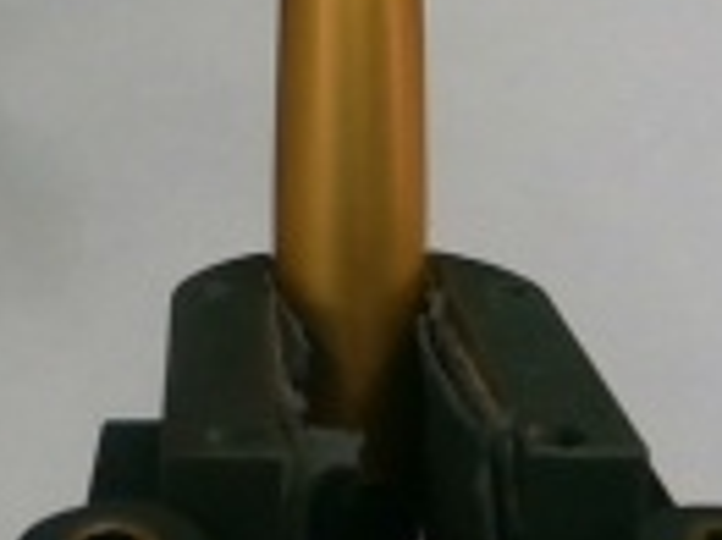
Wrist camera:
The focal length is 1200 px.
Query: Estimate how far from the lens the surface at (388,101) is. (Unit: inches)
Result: 3.7 inches.
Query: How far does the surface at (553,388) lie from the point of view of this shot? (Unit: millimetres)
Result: 82 millimetres.
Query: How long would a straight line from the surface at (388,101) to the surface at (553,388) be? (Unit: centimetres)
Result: 2.7 centimetres.
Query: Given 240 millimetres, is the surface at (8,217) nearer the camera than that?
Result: Nope.
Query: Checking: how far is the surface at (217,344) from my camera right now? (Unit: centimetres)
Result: 8.9 centimetres.
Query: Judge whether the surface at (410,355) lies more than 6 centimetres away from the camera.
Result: Yep.
